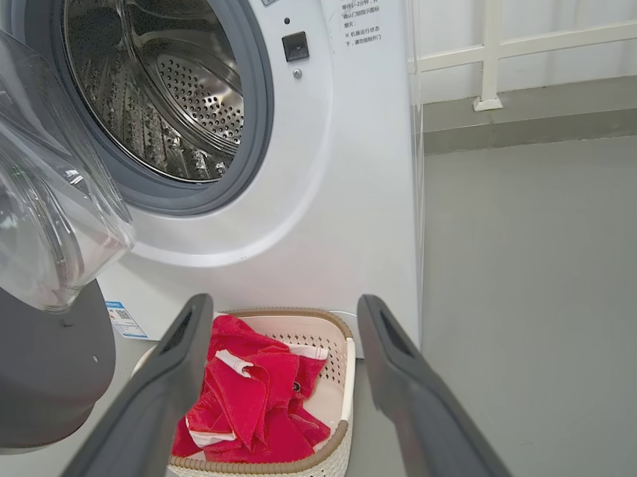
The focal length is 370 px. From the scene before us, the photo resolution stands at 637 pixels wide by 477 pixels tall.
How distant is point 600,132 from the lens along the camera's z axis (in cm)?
106.4

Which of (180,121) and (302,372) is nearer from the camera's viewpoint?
(302,372)

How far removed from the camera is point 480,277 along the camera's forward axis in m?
0.722

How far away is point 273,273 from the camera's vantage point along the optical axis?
0.512m

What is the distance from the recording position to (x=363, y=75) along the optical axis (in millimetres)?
346

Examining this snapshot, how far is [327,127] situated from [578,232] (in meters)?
0.636

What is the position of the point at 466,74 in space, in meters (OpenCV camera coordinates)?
(0.457, -0.515, 1.261)

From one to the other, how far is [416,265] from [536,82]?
43.96 inches

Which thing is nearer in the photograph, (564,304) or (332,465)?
(332,465)

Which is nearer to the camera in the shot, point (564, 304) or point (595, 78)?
point (564, 304)

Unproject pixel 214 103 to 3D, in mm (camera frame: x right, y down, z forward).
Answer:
(-223, -289, 793)

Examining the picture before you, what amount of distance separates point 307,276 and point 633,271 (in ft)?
1.864

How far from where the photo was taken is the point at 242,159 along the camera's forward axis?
43.2cm

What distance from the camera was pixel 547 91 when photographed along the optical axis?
1221 mm

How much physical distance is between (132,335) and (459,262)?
2.248 ft

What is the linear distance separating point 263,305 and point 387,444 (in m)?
0.263

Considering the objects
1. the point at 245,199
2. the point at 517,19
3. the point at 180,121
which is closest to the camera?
the point at 245,199

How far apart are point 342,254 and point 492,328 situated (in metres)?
0.322

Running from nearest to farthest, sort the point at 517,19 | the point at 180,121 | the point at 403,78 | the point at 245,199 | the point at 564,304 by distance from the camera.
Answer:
the point at 403,78
the point at 245,199
the point at 564,304
the point at 180,121
the point at 517,19

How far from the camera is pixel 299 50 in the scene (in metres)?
0.358

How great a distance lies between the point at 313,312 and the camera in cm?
52.9

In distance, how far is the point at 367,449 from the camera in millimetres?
489

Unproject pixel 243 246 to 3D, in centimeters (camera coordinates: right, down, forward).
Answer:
(-10.7, 1.1, 51.5)
